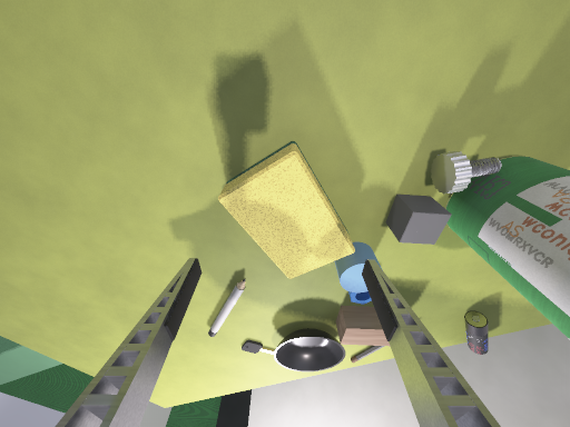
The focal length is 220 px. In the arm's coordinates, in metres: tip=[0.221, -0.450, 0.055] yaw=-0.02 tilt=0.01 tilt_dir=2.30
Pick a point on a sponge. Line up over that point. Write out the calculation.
Sponge: at (287, 212)
Where the gripper would land: (283, 221)
Error right in the image ≈ 0.004 m
Error up in the image ≈ 0.008 m
Image right, in the arm's axes = (cos(yaw), sin(yaw)) = (cos(-0.02), sin(-0.02)) = (1.000, -0.020)
Image up, in the arm's axes = (-sin(yaw), cos(yaw)) = (0.020, 1.000)
Move = error right × image right + error up × image up = 0.004 × (1.000, -0.020) + 0.008 × (0.020, 1.000) = (0.004, 0.008) m
New position = tip + move = (0.221, -0.450) + (0.004, 0.008) = (0.225, -0.442) m
Length of the move = √(0.004² + 0.008²) = 0.009 m
Lined up already (within 0.02 m)? 0.009 < 0.02, so yes
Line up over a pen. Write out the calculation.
Pen: at (227, 307)
Where the gripper would land: (283, 221)
Error right in the image ≈ -0.062 m
Error up in the image ≈ -0.132 m
Image right, in the arm's axes = (cos(yaw), sin(yaw)) = (cos(-0.02), sin(-0.02)) = (1.000, -0.020)
Image up, in the arm's axes = (-sin(yaw), cos(yaw)) = (0.020, 1.000)
Move = error right × image right + error up × image up = -0.062 × (1.000, -0.020) + (-0.132) × (0.020, 1.000) = (-0.065, -0.131) m
New position = tip + move = (0.221, -0.450) + (-0.065, -0.131) = (0.156, -0.581) m
Length of the move = √((-0.065)² + (-0.131)²) = 0.146 m
Lined up already (within 0.02 m)? 0.146 ≥ 0.02, so no
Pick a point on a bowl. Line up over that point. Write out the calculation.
Bowl: at (308, 350)
Where the gripper would land: (283, 221)
Error right in the image ≈ 0.038 m
Error up in the image ≈ -0.240 m
Image right, in the arm's axes = (cos(yaw), sin(yaw)) = (cos(-0.02), sin(-0.02)) = (1.000, -0.020)
Image up, in the arm's axes = (-sin(yaw), cos(yaw)) = (0.020, 1.000)
Move = error right × image right + error up × image up = 0.038 × (1.000, -0.020) + (-0.240) × (0.020, 1.000) = (0.033, -0.241) m
New position = tip + move = (0.221, -0.450) + (0.033, -0.241) = (0.254, -0.691) m
Length of the move = √(0.033² + (-0.241)²) = 0.243 m
Lined up already (within 0.02 m)? 0.243 ≥ 0.02, so no
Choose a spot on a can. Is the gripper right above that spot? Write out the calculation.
Can: at (522, 230)
Where the gripper would land: (283, 221)
Error right in the image ≈ 0.138 m
Error up in the image ≈ 0.019 m (as if seen from straight overhead; perspective puts the point's pixel below the landing spot)
Image right, in the arm's axes = (cos(yaw), sin(yaw)) = (cos(-0.02), sin(-0.02)) = (1.000, -0.020)
Image up, in the arm's axes = (-sin(yaw), cos(yaw)) = (0.020, 1.000)
Move = error right × image right + error up × image up = 0.138 × (1.000, -0.020) + 0.019 × (0.020, 1.000) = (0.138, 0.016) m
New position = tip + move = (0.221, -0.450) + (0.138, 0.016) = (0.359, -0.434) m
Length of the move = √(0.138² + 0.016²) = 0.139 m
Lined up (within 0.02 m)? 0.139 ≥ 0.02, so no
